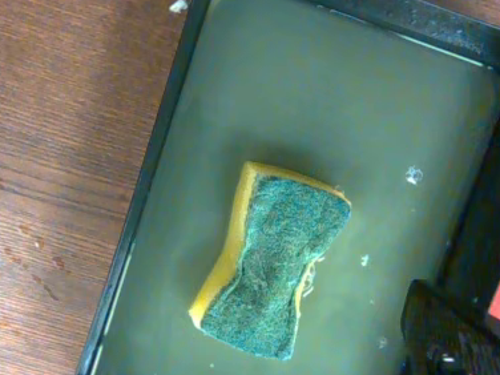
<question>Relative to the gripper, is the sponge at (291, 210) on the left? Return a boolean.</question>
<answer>false</answer>
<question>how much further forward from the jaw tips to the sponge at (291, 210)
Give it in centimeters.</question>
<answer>11.1</answer>
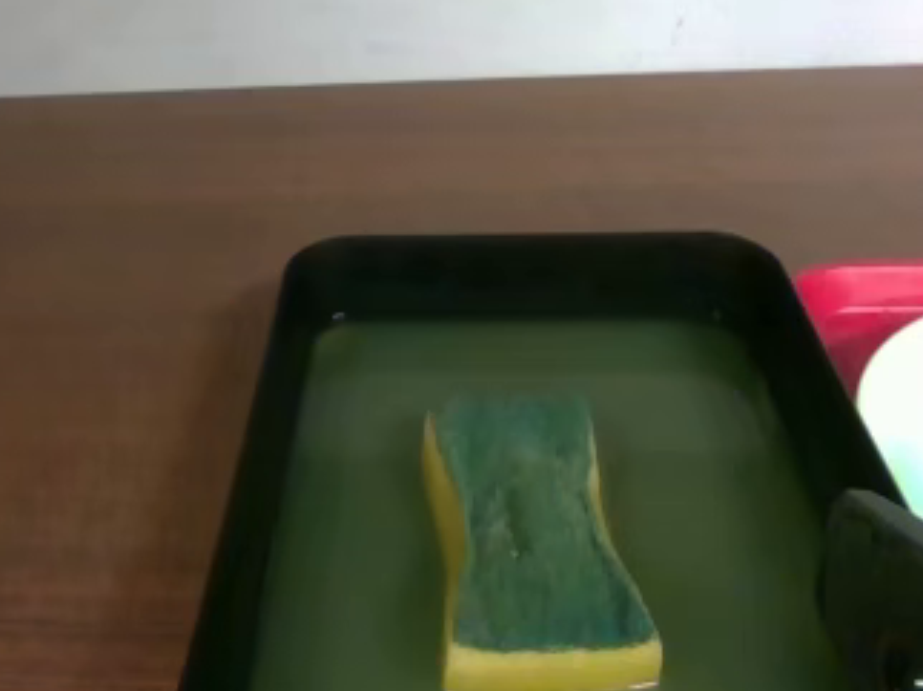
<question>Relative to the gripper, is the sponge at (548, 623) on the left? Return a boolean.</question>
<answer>false</answer>
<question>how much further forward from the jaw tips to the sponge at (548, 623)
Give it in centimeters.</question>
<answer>9.8</answer>
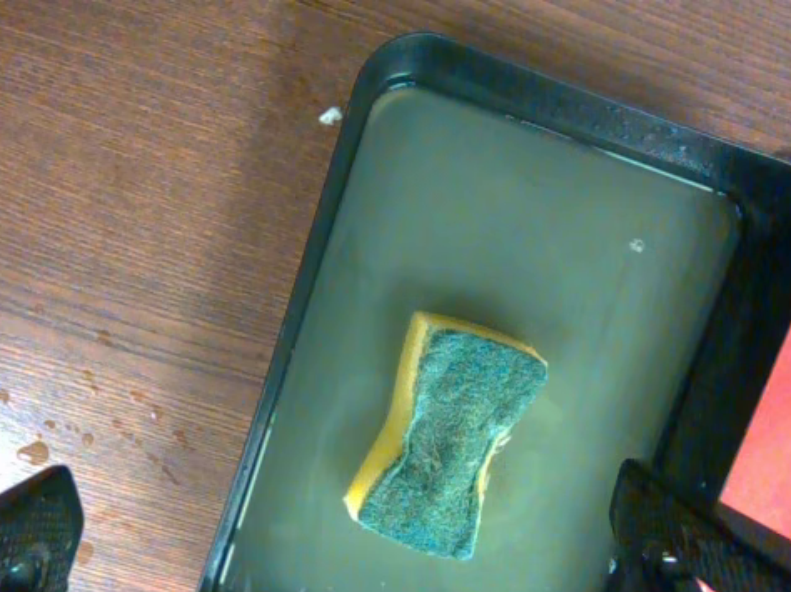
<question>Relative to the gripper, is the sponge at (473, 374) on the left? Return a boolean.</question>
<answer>false</answer>
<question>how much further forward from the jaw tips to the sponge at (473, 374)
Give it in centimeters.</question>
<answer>11.1</answer>
